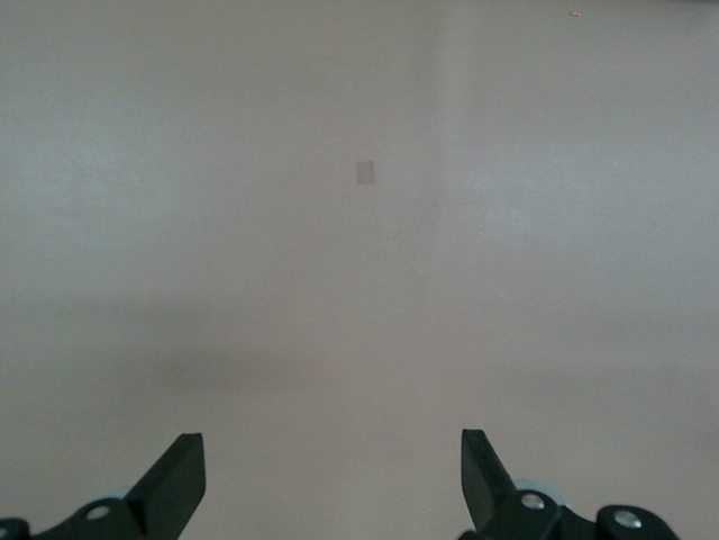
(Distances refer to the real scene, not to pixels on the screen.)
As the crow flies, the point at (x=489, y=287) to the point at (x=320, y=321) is 22.9 cm.
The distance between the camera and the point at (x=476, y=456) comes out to 12.9 cm.
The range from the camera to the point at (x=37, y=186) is 54.7 cm.
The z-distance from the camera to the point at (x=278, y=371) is 58.1 cm.
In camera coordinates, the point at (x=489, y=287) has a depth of 58.1 cm.
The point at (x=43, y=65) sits 53.3 cm from the camera.
